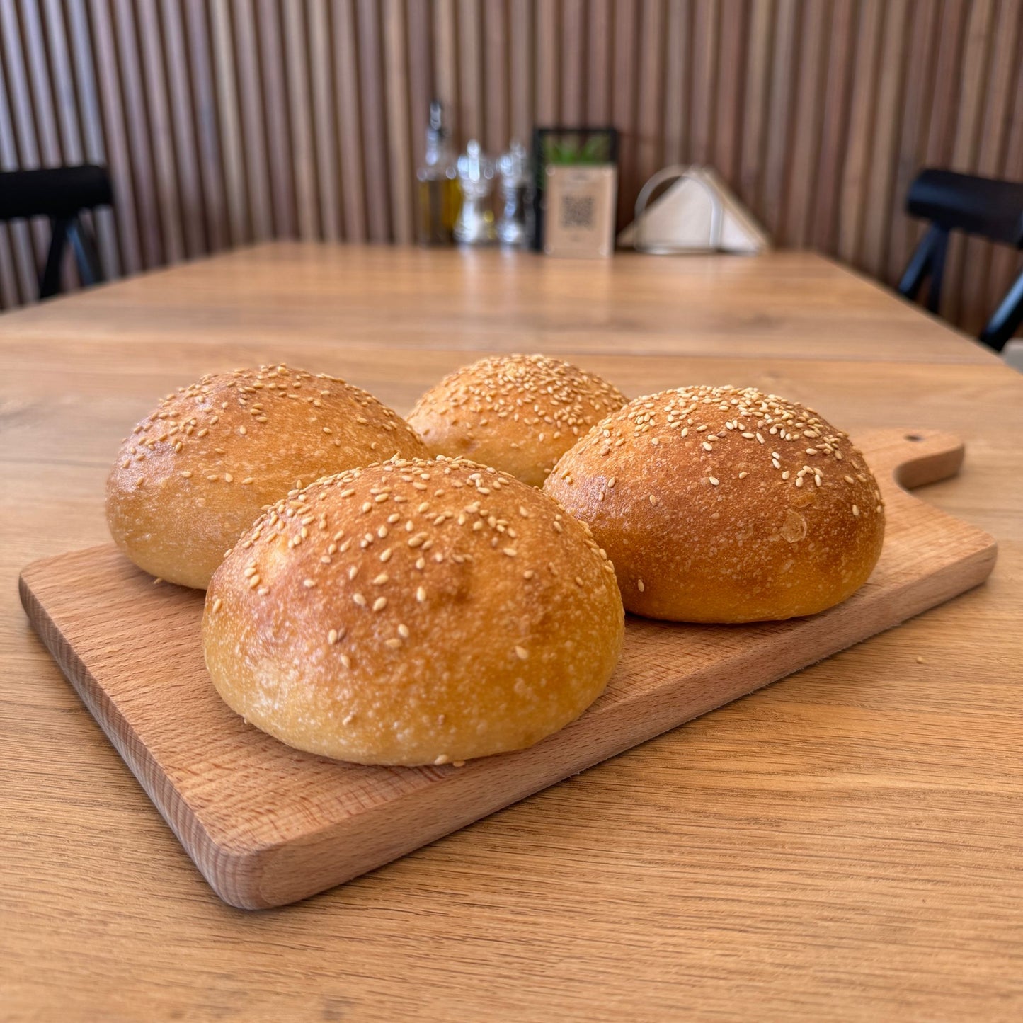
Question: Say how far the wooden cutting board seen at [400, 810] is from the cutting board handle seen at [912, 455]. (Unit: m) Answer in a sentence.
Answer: They're about 0.305 m apart.

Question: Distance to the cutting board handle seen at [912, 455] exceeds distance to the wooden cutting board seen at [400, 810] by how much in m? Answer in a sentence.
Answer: My estimate is 0.199 m.

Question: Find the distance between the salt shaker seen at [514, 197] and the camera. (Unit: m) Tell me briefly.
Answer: Estimated at 1.297 m.

